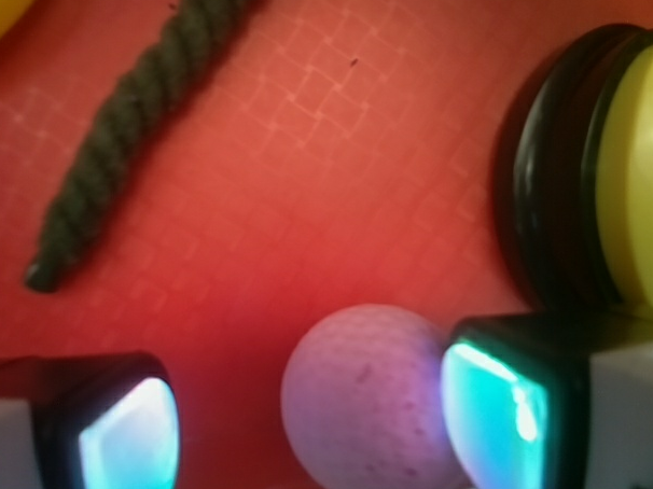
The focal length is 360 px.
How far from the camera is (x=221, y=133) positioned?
0.085 metres

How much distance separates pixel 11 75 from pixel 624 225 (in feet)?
0.467

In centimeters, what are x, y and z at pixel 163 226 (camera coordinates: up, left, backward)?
(0.4, 4.0, -8.6)

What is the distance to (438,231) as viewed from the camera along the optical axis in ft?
0.303

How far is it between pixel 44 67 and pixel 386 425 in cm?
11.6

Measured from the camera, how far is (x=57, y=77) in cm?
8.2

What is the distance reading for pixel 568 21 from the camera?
0.299 feet

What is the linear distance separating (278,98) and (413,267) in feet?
0.178

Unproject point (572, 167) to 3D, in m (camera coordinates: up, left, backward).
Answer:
(0.016, -0.051, -0.072)

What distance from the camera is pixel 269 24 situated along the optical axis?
3.32 inches

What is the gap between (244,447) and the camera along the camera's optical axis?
0.091 metres

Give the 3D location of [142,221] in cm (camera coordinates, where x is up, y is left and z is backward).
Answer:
(0.6, 4.5, -8.6)

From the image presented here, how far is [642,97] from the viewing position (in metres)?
0.061

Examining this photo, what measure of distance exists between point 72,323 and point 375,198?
8.5 cm

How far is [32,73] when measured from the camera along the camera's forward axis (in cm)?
8.1

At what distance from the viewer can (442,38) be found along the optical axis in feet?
0.291

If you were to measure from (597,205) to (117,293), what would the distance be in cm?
11.0

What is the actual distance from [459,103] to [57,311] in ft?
0.382
